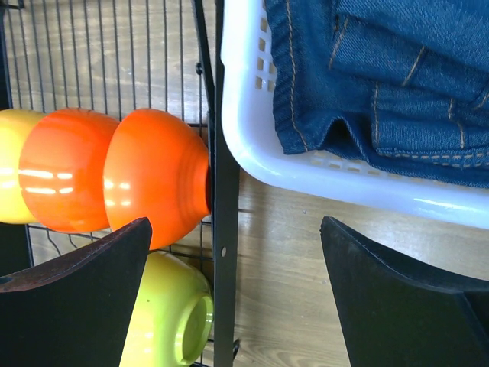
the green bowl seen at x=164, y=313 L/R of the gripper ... Left.
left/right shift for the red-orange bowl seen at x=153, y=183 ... 0.054 metres to the left.
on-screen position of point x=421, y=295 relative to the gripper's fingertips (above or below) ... Below.
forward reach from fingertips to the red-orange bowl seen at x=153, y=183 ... 0.045 metres.
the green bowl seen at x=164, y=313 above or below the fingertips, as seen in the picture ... Below.
